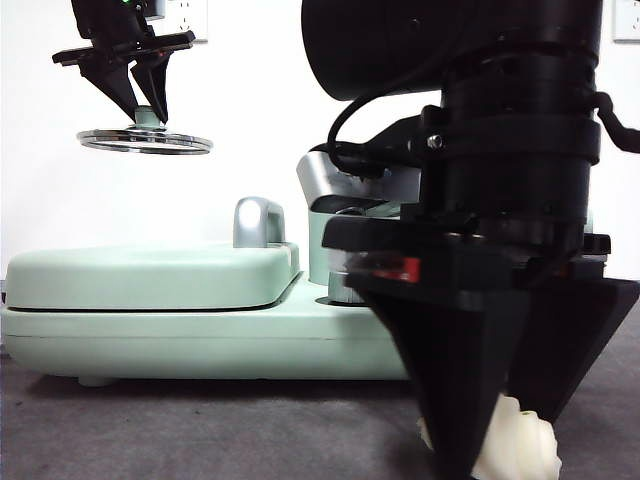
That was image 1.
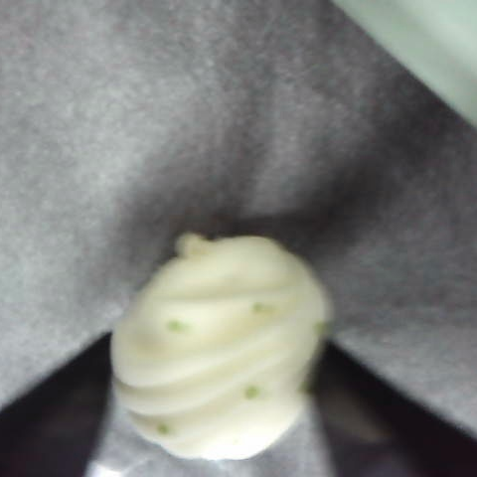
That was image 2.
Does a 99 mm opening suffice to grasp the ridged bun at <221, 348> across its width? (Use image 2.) Yes
